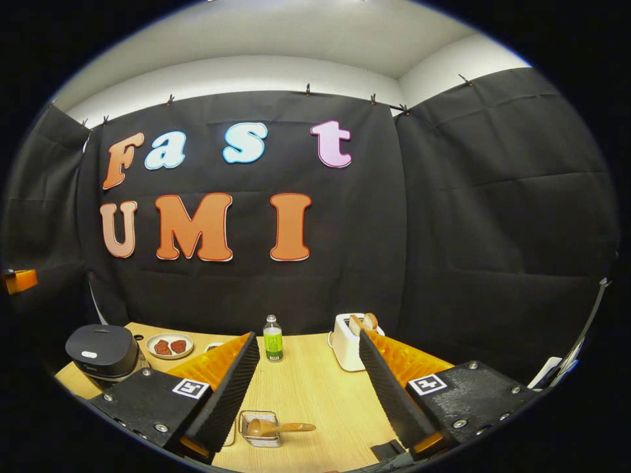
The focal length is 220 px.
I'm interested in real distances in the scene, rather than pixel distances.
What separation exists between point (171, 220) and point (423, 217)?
3.697 feet

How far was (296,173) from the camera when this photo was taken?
0.842 meters

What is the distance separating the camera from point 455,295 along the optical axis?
674 mm

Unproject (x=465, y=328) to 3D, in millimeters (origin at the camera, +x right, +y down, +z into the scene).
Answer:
(594, 397, 586)

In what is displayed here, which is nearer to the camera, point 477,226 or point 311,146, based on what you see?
point 477,226

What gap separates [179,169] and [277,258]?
63.7 centimetres

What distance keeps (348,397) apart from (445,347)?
1.761ft

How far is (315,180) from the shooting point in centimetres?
85.8

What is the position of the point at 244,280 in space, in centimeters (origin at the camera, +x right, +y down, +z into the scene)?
(-29.1, 20.8, 81.4)

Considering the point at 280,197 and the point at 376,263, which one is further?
the point at 376,263

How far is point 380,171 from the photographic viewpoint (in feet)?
3.058

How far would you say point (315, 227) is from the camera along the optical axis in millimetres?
861

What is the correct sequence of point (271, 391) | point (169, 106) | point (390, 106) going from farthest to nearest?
point (390, 106), point (169, 106), point (271, 391)

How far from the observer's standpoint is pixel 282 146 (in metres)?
0.826

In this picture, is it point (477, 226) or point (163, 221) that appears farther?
point (163, 221)

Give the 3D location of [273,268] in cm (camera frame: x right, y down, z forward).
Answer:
(-17.2, 14.8, 83.4)

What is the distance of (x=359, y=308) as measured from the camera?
2.995ft

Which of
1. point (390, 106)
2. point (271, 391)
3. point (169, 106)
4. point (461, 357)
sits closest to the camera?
point (271, 391)

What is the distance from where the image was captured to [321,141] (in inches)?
33.69

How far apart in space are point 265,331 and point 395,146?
3.648ft

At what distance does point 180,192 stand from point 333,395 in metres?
1.006

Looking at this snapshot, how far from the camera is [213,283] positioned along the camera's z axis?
791 mm

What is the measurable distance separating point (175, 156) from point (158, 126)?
28.5 cm
